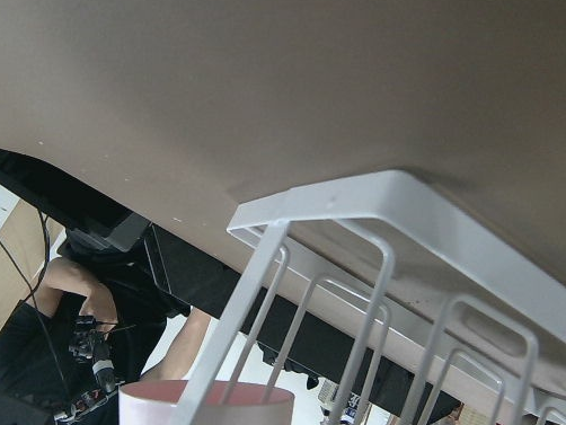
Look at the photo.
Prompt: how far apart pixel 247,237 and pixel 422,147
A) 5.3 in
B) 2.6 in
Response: A

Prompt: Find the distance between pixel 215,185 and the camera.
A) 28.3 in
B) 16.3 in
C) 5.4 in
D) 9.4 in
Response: D

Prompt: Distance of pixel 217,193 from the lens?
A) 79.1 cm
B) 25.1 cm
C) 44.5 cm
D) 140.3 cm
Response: B

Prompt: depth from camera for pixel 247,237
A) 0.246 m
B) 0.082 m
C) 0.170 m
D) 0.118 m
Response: A

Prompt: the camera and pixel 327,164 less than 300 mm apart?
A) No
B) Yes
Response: B

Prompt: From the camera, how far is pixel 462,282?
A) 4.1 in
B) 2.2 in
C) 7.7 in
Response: C

